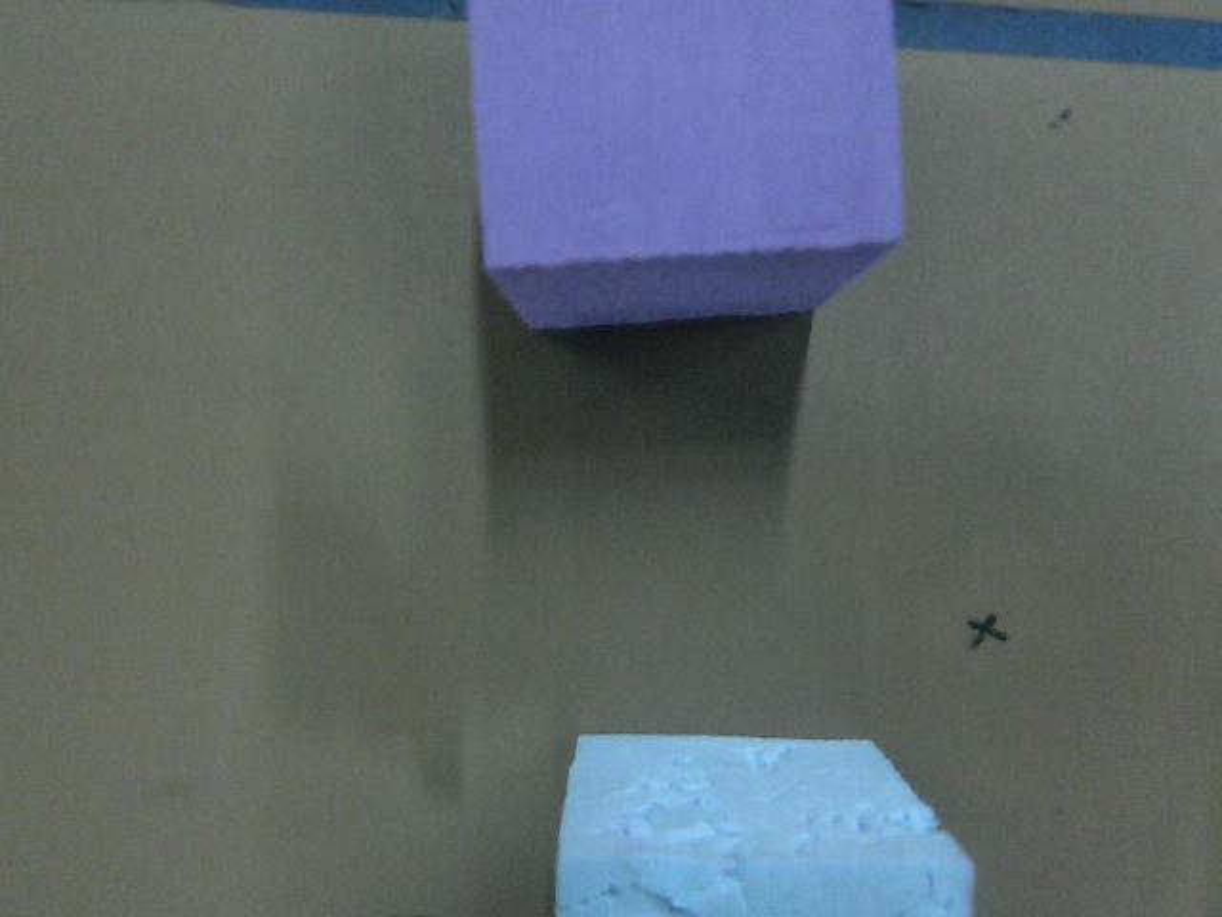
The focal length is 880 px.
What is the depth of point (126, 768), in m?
0.183
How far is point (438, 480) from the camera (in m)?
0.182
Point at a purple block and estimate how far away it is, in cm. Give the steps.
Position in the image: (690, 157)
Edge pixels: (479, 166), (898, 144)
Size in the image = √((898 - 479)² + (166 - 144)²) = 420 px
True size ≈ 5.8 cm
Depth = focal length · true size / size in the image = 880 · 5.8 / 420 = 12.2 cm
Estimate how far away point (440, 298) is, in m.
0.182
